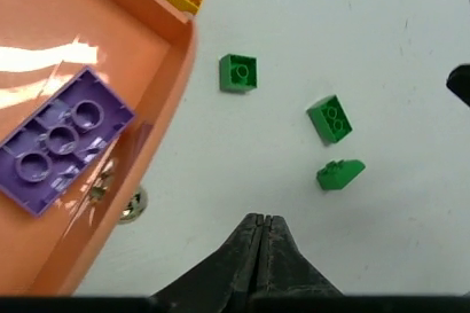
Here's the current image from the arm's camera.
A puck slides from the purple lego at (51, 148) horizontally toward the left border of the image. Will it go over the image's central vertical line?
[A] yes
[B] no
B
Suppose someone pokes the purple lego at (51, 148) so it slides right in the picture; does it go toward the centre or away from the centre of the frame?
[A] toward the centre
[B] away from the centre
A
